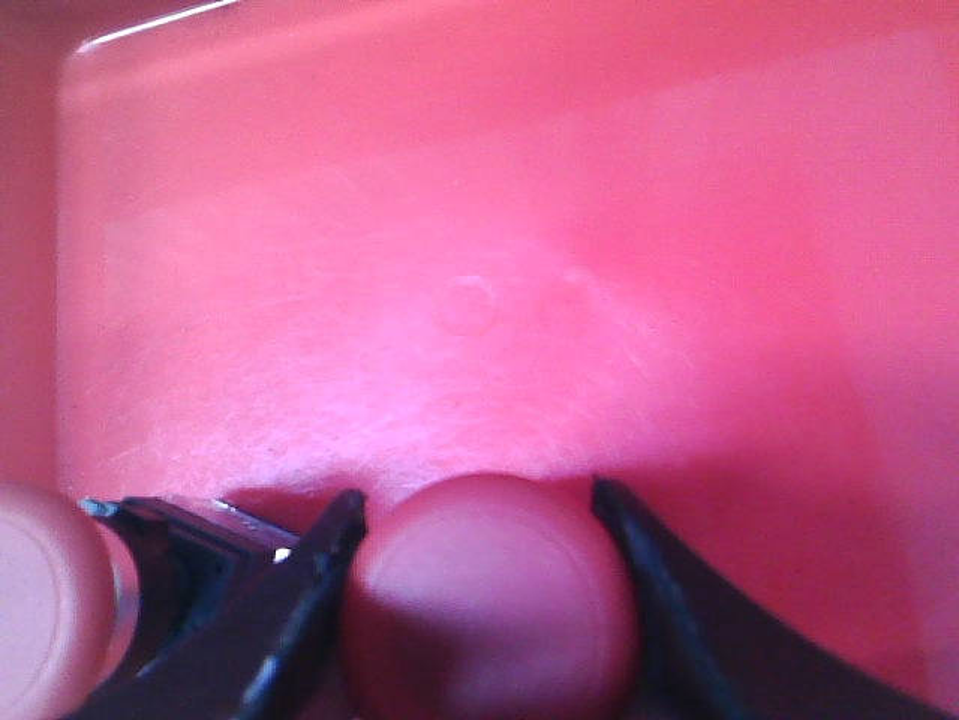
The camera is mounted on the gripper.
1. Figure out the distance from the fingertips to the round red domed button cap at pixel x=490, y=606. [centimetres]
Approximately 3.1 centimetres.
